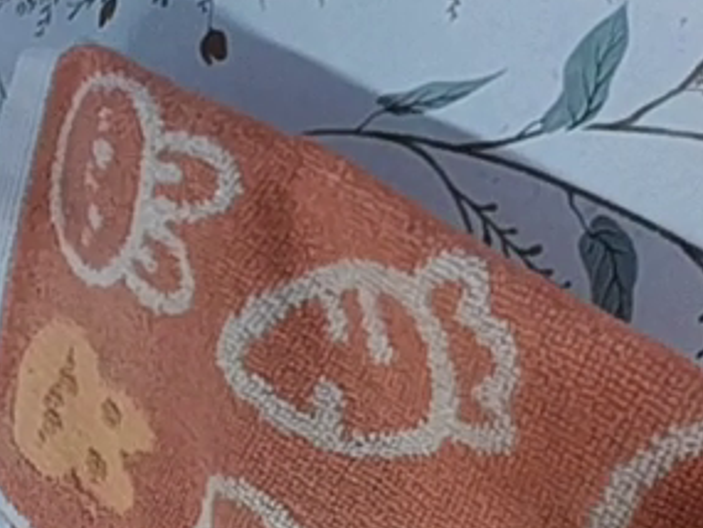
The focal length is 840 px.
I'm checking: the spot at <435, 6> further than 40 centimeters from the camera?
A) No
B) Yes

A

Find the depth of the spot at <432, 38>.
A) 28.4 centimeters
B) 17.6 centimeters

B

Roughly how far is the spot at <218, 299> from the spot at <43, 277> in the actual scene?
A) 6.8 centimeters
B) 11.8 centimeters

A

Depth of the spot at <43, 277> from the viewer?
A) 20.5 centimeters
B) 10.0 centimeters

A

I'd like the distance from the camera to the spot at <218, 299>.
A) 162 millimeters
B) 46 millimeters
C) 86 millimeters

A

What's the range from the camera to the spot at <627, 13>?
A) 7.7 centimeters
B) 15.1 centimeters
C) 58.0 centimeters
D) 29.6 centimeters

B

